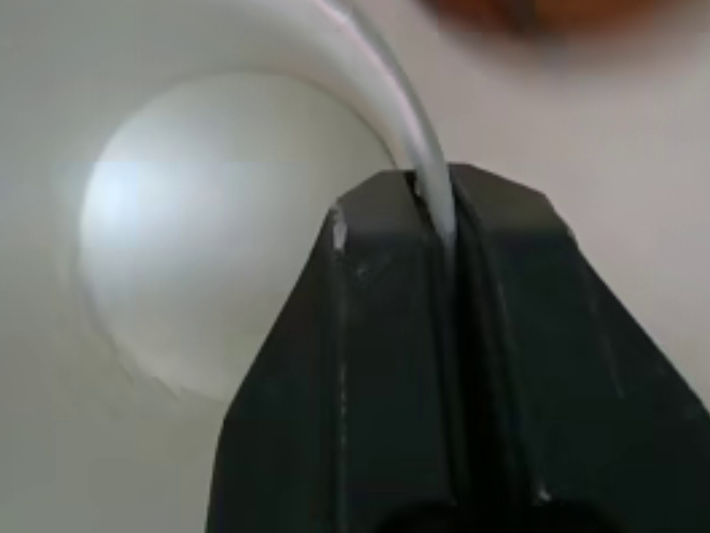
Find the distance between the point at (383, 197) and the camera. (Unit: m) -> 0.085
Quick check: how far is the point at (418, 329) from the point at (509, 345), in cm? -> 0.6
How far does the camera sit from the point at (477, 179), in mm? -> 86
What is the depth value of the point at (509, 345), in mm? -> 68
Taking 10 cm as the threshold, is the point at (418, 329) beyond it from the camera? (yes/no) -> no
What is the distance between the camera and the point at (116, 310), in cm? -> 15.5
